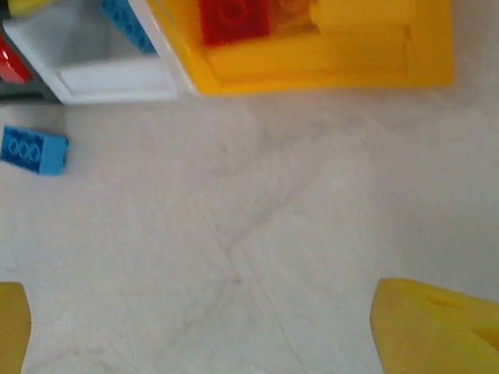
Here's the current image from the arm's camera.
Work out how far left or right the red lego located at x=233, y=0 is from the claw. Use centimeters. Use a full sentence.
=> To line the gripper up with the red lego located at x=233, y=0, it needs to move 1.8 cm to the right.
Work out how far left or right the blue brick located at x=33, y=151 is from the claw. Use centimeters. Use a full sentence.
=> To line the gripper up with the blue brick located at x=33, y=151, it needs to move 12.9 cm to the left.
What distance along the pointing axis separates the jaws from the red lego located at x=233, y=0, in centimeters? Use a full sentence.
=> Depth-wise, along the approach, the red lego located at x=233, y=0 lies in front of the fingers by 15.2 cm.
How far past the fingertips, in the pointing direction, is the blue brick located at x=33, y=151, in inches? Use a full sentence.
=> The along-axis distance from the fingertips to the blue brick located at x=33, y=151 works out to 9.5 in.
